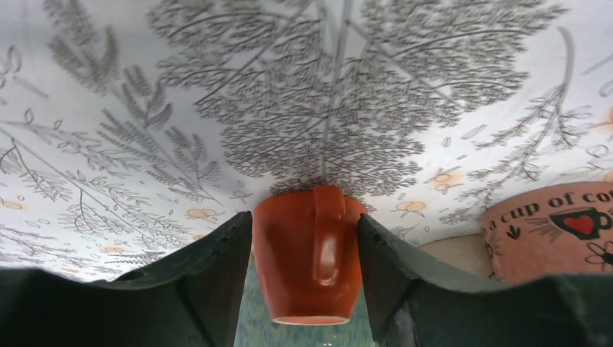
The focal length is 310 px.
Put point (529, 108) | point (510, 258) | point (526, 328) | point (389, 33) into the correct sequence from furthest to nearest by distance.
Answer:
1. point (510, 258)
2. point (529, 108)
3. point (389, 33)
4. point (526, 328)

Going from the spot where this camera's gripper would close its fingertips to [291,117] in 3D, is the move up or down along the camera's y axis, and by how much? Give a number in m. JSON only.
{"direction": "up", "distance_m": 0.039}

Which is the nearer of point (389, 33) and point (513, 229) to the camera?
point (389, 33)

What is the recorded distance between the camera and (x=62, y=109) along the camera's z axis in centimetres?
10.3

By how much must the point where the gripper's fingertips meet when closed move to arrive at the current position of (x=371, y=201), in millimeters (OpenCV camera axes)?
(35, -6, 13)

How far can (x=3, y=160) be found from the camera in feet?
0.426

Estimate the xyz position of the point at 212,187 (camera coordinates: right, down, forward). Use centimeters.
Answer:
(-4.6, 0.5, 15.0)

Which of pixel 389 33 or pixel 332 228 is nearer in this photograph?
pixel 389 33

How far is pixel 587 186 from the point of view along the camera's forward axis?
0.470 feet

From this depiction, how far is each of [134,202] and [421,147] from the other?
14.5cm

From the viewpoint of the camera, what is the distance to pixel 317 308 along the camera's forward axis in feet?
0.436

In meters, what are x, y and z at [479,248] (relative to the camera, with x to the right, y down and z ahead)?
(0.110, 0.046, 0.199)

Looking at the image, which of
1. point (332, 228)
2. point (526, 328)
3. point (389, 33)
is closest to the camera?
point (526, 328)

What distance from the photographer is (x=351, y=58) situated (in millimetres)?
86

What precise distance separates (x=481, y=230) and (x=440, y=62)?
151mm

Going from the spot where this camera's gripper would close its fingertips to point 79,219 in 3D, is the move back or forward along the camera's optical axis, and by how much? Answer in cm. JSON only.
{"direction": "forward", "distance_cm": 3.4}

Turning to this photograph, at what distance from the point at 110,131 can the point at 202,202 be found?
6.2cm

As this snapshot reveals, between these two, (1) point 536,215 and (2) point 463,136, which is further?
(1) point 536,215

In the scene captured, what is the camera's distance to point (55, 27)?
0.254 feet

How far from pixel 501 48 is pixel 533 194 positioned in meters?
0.100

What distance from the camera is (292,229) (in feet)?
0.465

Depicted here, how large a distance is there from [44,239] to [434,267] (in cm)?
25.8

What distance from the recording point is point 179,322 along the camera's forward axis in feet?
0.217

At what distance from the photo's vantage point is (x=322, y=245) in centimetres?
13.1

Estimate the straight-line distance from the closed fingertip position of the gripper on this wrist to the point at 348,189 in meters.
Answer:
0.025

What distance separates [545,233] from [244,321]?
0.594ft

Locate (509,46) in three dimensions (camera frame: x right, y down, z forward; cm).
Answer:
(5.4, -3.5, 8.2)
